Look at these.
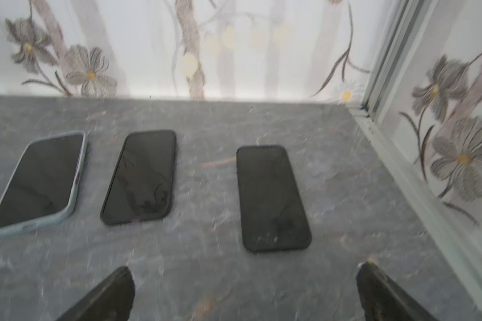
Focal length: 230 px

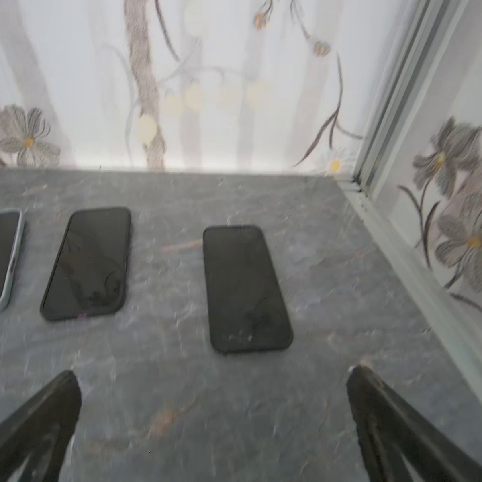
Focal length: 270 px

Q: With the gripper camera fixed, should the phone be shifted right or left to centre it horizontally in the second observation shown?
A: Right
